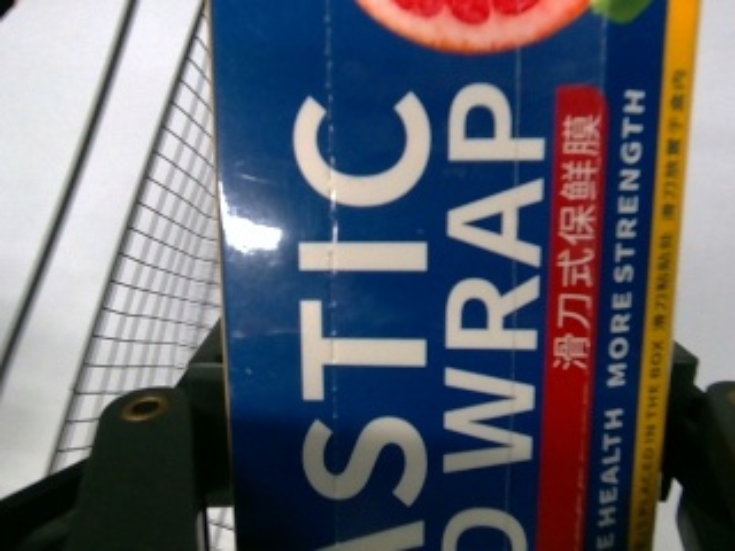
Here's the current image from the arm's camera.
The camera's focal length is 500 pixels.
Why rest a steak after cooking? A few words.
To help it keep its juices
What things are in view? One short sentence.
A printed box, a wire mesh structure and dark gripper jaws are in view against a pale background.
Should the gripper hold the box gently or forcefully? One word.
Gently
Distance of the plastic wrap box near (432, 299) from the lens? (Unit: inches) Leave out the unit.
2.4
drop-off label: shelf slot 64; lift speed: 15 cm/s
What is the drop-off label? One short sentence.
The drop-off label is shelf slot 64.
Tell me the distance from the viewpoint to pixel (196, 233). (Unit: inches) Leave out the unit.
12.4
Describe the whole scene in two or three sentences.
A blue box with large white lettering and a picture of cut citrus fruit fills the middle of the view, between dark gripper jaws. Its edge has red and yellow strips with Chinese and English text. Behind it on the left is a wire mesh structure against a pale background.
